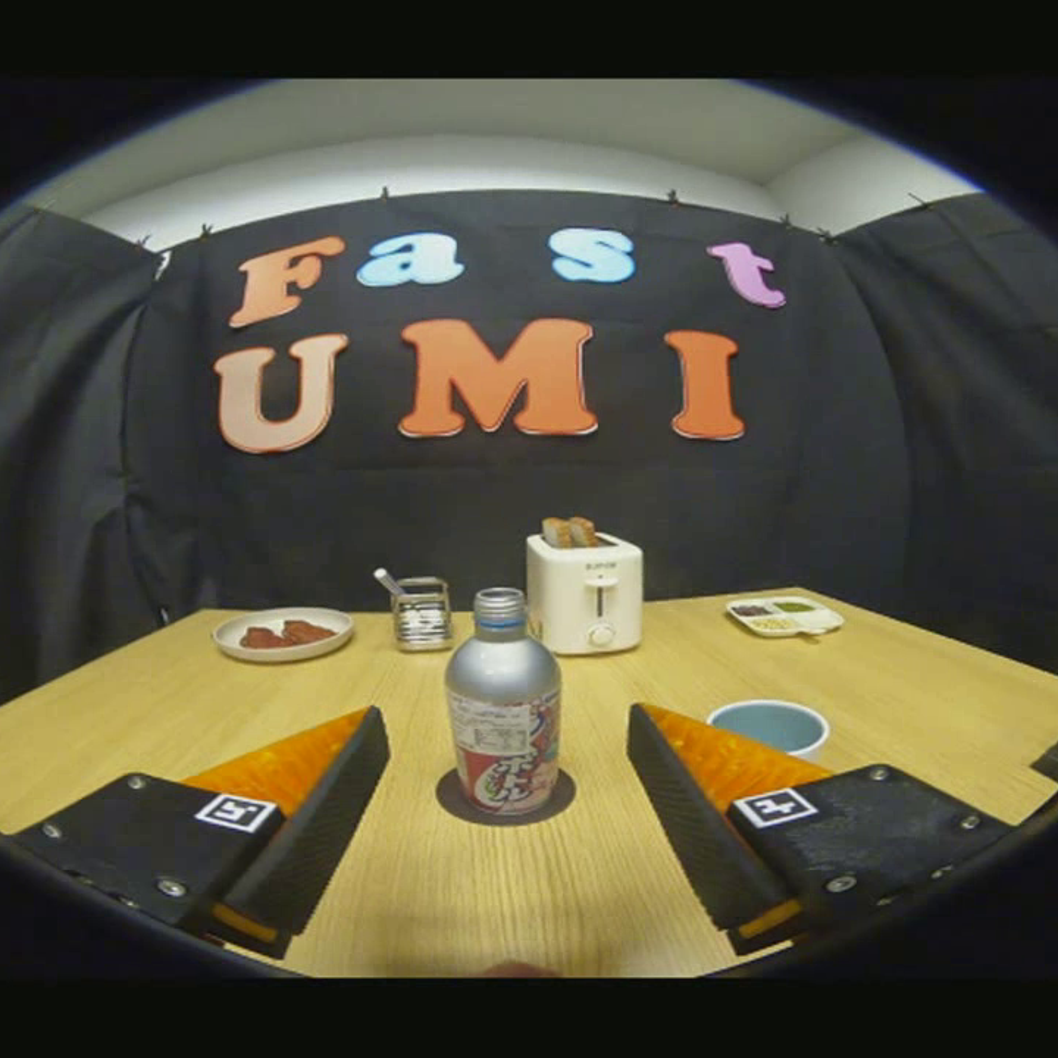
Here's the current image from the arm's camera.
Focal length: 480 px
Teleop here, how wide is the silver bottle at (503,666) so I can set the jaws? Approximately 0.061 m
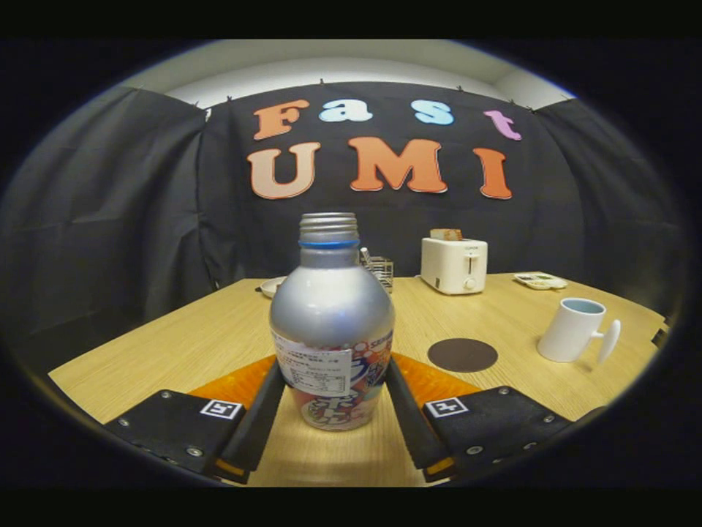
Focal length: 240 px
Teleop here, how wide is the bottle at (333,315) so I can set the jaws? Approximately 0.058 m
